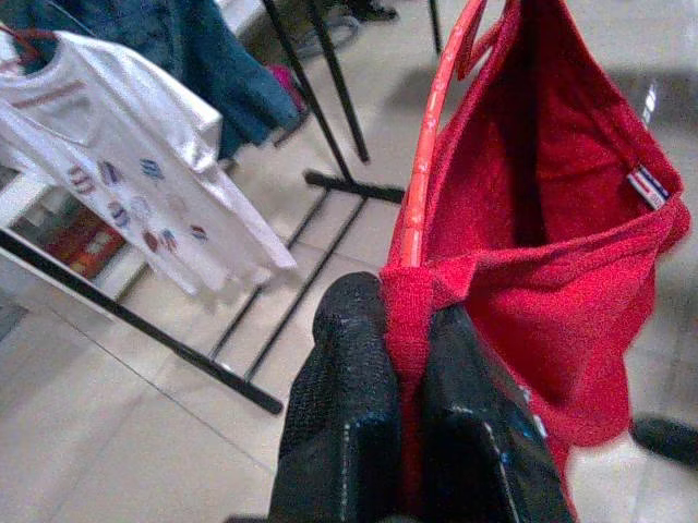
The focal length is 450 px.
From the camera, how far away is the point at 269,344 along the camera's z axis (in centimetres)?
110.1

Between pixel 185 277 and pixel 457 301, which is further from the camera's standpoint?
pixel 185 277

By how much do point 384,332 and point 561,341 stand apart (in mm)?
72

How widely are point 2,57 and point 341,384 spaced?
0.847 m

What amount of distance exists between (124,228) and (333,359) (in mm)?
910

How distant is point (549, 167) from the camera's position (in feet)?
0.592

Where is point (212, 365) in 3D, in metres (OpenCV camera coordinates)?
(-0.335, 0.247, 1.049)

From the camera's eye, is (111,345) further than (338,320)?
Yes

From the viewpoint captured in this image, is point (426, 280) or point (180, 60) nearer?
point (426, 280)

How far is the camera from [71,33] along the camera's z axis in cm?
66.1

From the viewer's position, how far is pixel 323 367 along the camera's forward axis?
6.5cm

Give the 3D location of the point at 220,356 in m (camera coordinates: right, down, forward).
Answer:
(-0.342, 0.246, 1.141)

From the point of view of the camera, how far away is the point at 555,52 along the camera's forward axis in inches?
6.23

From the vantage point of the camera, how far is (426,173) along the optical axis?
0.276ft

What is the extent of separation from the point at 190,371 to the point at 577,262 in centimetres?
116.5

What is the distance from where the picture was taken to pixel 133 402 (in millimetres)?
1141

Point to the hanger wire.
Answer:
[426,143]

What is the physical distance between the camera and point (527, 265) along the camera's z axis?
0.105 meters
